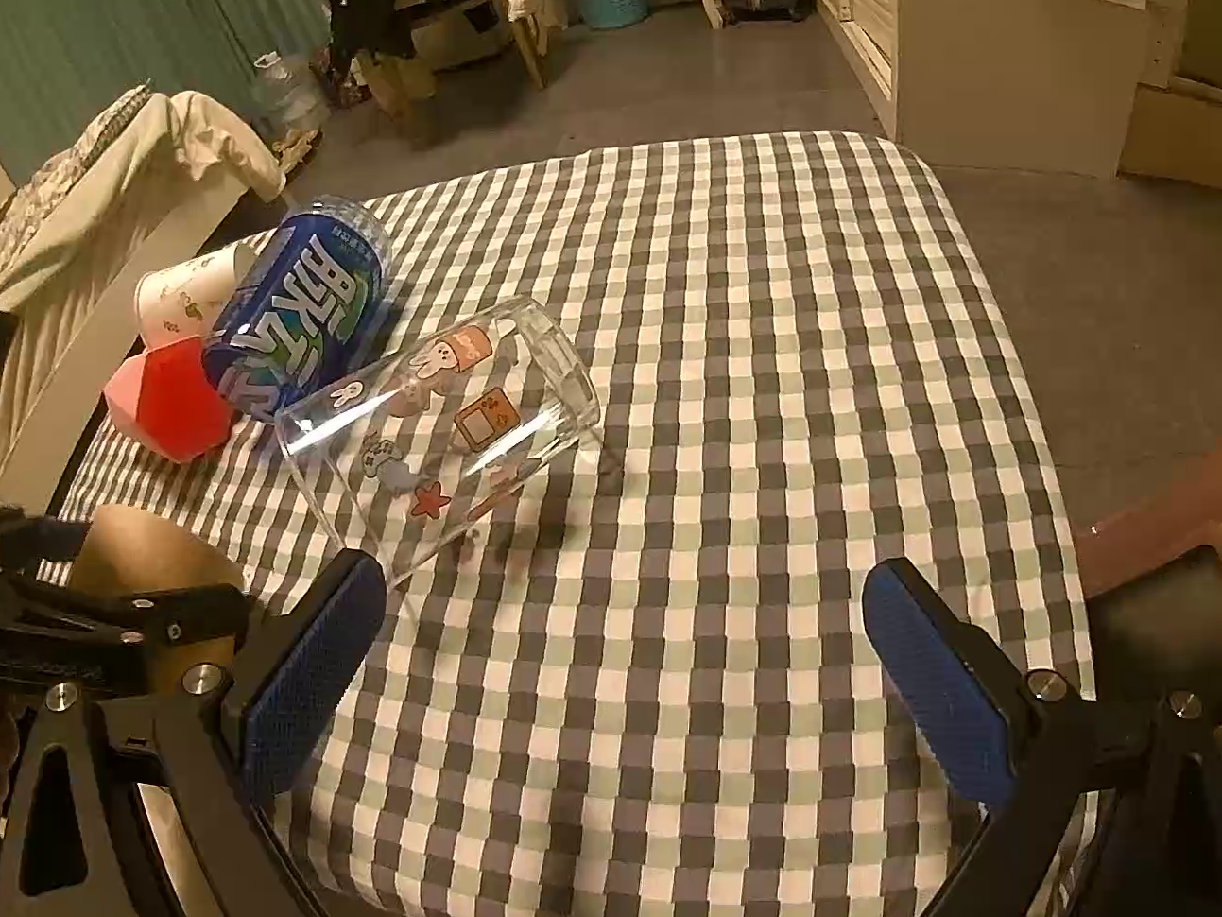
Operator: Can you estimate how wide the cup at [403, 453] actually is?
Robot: Around 5.7 centimetres.
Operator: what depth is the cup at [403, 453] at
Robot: Around 15.8 centimetres.
